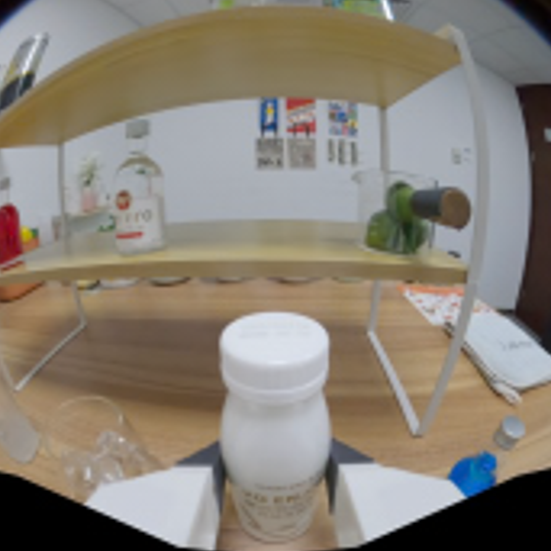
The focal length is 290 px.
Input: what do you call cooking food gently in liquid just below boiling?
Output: Simmering
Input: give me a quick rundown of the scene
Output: A gripper is at a white bottle in the foreground, with a shelf unit behind it. The shelf holds a clear bottle with a red and white label and a clear container with green contents. Glassware, a blue object and some printed material are around the table, and small posters are on the white wall.
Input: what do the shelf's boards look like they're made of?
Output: They look like light-coloured wood.
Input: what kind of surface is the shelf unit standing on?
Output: A wood-grain tabletop
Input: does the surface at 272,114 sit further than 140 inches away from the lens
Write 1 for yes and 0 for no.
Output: 0
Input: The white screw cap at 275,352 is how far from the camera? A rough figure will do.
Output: 3 inches
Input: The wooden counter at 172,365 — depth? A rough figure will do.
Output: 12 inches
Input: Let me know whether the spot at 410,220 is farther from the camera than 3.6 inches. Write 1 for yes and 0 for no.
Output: 1
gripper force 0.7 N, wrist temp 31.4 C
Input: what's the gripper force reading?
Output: The gripper force is 0.7 N.
